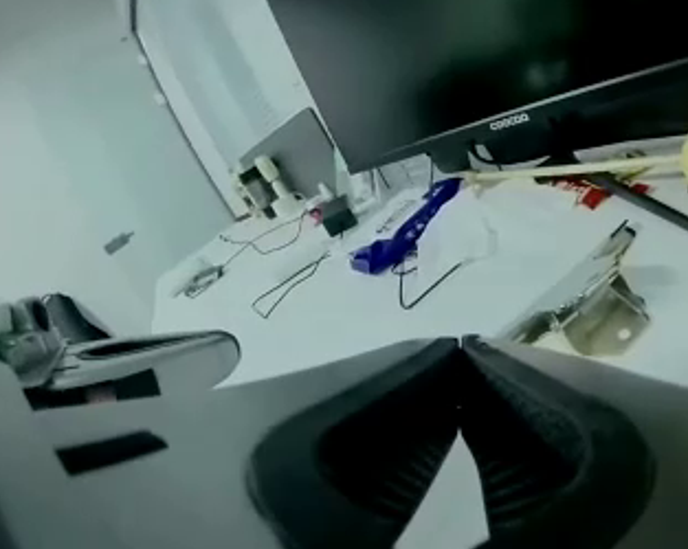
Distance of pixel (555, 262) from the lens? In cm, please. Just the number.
24.3
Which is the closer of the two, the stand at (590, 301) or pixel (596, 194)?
stand at (590, 301)
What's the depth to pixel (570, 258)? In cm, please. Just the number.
23.4
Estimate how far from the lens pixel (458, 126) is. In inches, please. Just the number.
12.0
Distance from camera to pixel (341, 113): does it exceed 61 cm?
No.
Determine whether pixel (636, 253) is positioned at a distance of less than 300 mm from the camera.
Yes.
